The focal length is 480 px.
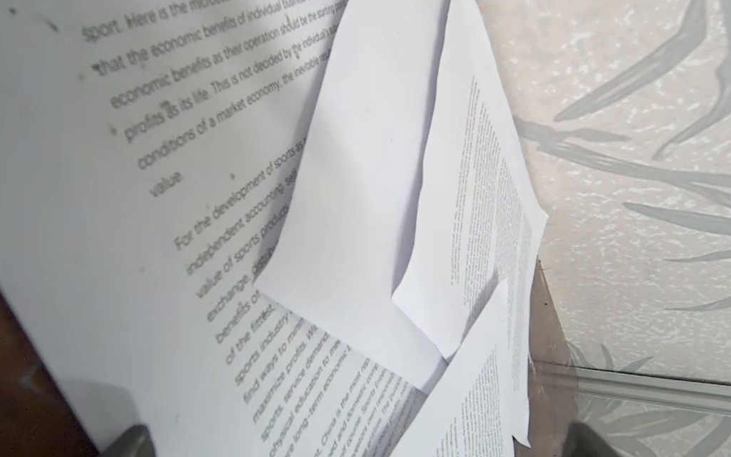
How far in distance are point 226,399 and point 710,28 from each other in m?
0.359

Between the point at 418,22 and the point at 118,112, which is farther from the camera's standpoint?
the point at 418,22

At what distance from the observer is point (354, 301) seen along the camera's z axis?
0.172 metres

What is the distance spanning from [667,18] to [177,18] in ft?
1.071

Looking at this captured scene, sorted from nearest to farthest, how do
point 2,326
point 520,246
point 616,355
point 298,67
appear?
1. point 2,326
2. point 298,67
3. point 520,246
4. point 616,355

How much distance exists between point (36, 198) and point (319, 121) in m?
0.088

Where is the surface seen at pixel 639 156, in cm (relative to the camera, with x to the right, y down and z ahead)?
(24.0, -6.0, 41.8)

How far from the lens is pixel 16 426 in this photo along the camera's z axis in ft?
0.266

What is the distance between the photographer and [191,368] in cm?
11.2

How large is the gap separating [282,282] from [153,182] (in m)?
0.048

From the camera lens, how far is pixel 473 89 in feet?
1.051

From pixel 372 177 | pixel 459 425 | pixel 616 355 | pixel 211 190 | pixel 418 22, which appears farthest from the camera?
pixel 616 355

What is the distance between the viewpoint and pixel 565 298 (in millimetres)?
670

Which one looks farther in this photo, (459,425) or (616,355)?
(616,355)

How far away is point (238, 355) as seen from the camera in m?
0.125

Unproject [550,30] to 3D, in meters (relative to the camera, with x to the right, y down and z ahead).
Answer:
(0.132, -0.133, 0.332)

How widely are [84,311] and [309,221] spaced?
2.77 inches

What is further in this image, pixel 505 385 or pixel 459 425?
pixel 505 385

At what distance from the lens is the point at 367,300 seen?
0.181 meters

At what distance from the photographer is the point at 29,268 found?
0.081 m

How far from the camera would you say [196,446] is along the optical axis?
11.3 centimetres

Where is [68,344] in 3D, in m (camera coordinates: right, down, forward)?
(-0.053, 0.019, 0.087)

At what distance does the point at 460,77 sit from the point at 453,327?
14.0cm
